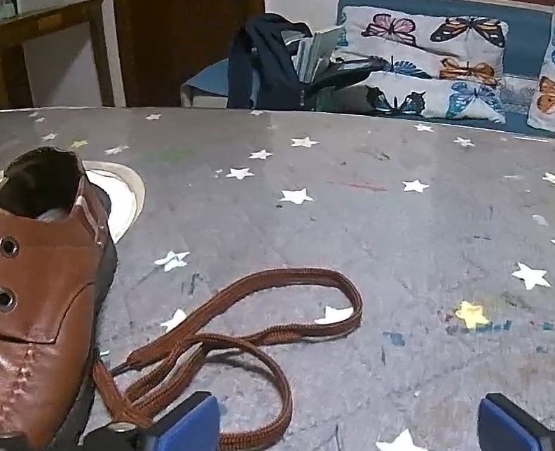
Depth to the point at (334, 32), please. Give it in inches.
approx. 54.1 in

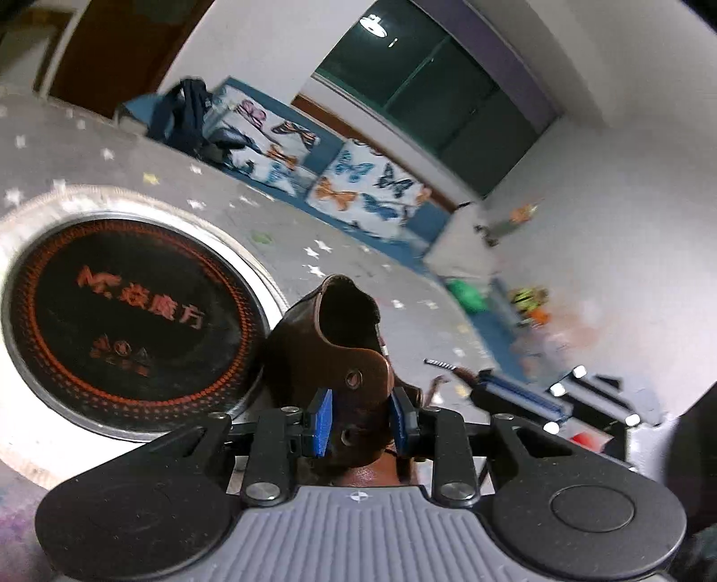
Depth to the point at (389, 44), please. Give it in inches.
approx. 74.2 in

